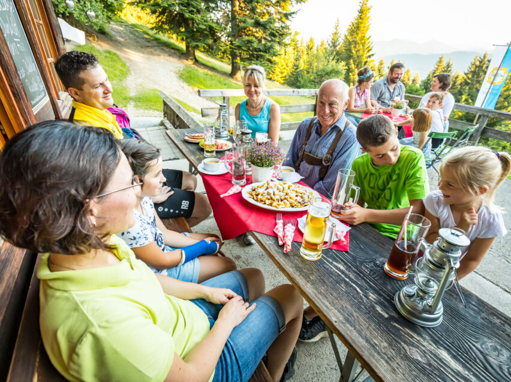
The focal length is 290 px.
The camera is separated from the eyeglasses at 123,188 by 611 mm.
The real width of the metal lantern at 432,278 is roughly 123 mm.
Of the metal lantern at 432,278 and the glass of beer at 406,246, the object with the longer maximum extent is the metal lantern.
